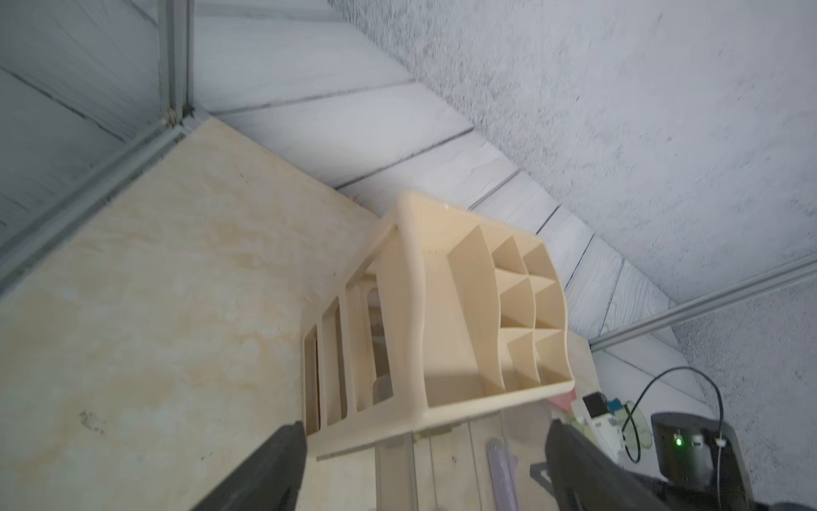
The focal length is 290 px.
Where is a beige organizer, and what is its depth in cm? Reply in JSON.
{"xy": [435, 343], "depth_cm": 24.5}
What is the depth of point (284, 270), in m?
0.444
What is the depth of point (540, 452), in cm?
41.4
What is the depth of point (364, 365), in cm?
27.0
